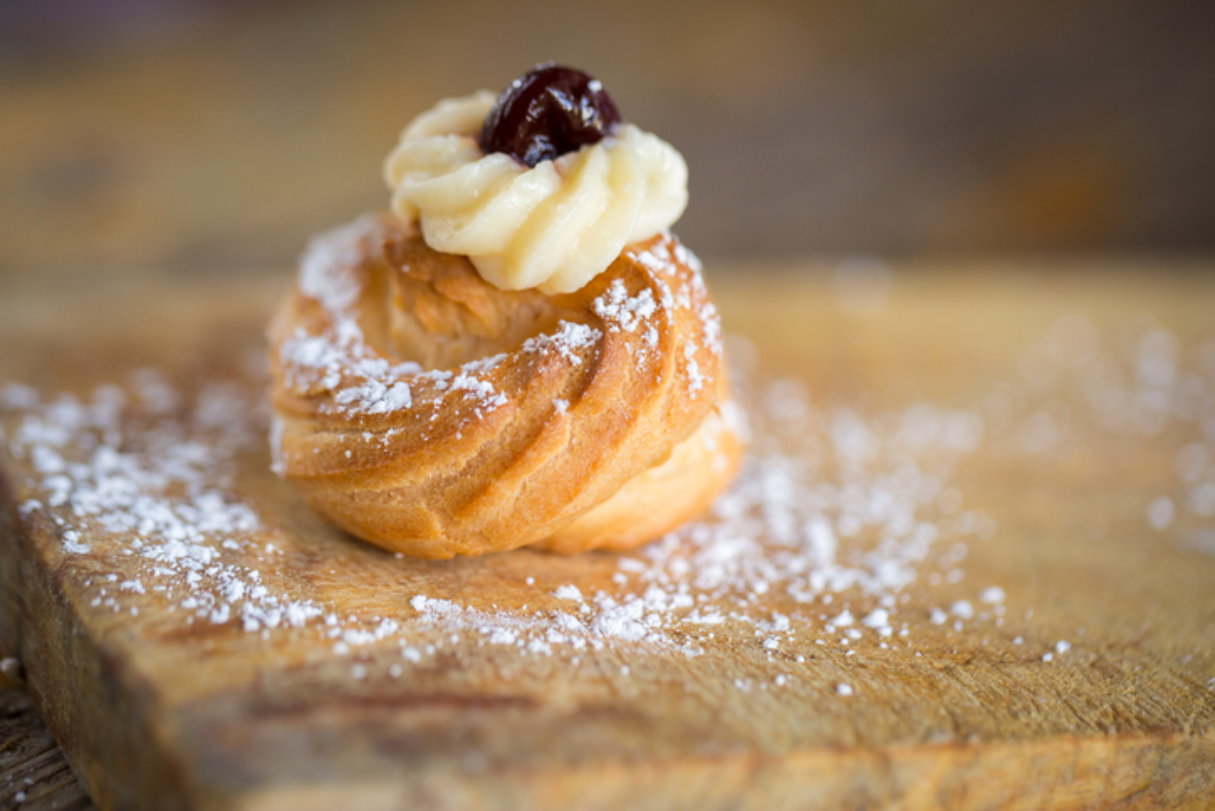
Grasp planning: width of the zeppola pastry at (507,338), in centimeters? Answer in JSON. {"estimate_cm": 7.0}
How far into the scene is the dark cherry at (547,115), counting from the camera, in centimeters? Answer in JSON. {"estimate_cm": 22.1}
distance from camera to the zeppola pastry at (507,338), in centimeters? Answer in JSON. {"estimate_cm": 22.2}
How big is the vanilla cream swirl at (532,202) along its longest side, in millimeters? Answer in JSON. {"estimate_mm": 44}
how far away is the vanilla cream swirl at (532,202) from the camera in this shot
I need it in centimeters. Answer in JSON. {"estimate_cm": 21.5}
